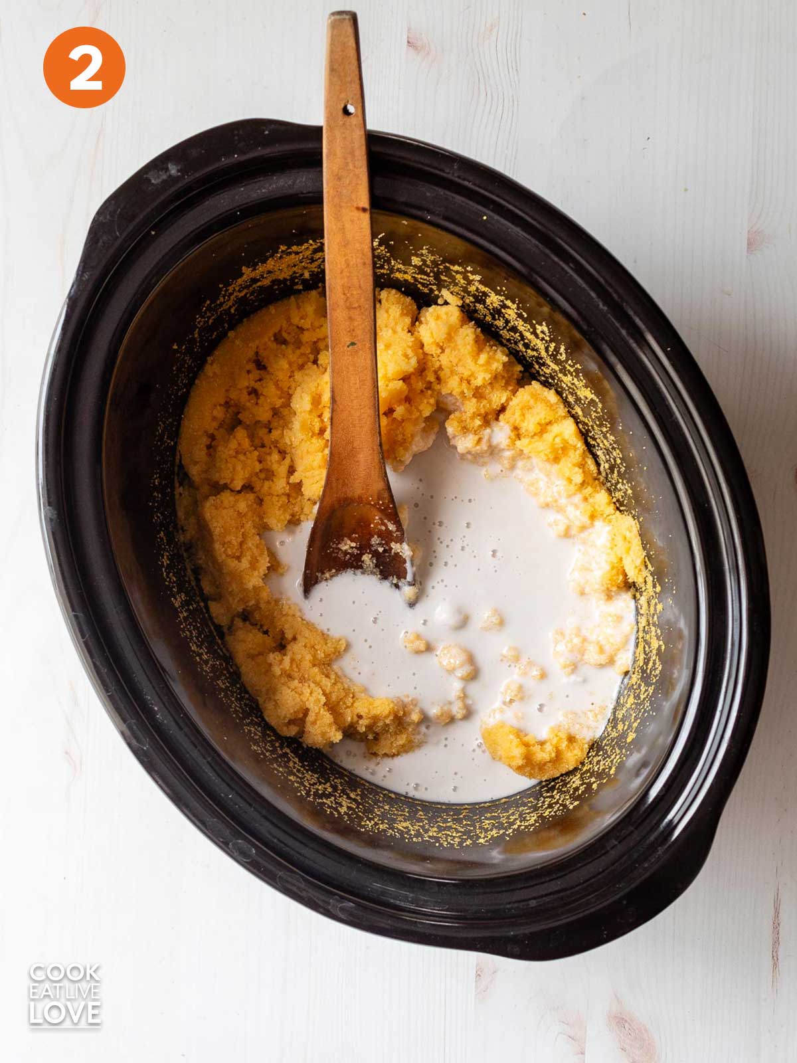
please estimate depth for the wooden spoon seen at x=354, y=343
Answer in a sentence.
Answer:
Measured from the camera, the wooden spoon seen at x=354, y=343 is 20.0 inches away.
What's the distance to the spot at pixel x=182, y=763 from the camera position? Answer in a sentence.
Answer:
From where the picture was taken, the spot at pixel x=182, y=763 is about 19.6 inches away.
Looking at this photo, what's the depth of the black ceramic slow cooker insert seen at x=166, y=624? Answer in a sentence.
Answer:
Along the camera's viewing axis, the black ceramic slow cooker insert seen at x=166, y=624 is 20.9 inches out.
the depth at the spot at pixel x=98, y=458? Answer in a sentence.
Answer:
The distance between the lens and the spot at pixel x=98, y=458 is 19.7 inches.
Next, the distance between the black ceramic slow cooker insert seen at x=166, y=624 and the wooden spoon seen at x=354, y=343. Answer in a sentence.
Answer:
In the real scene, the black ceramic slow cooker insert seen at x=166, y=624 and the wooden spoon seen at x=354, y=343 are separated by 5.5 inches, point to point.
Can you tell how far the spot at pixel x=586, y=48 is from the camera? Answer in a sentence.
Answer:
The distance from the camera to the spot at pixel x=586, y=48 is 22.8 inches.
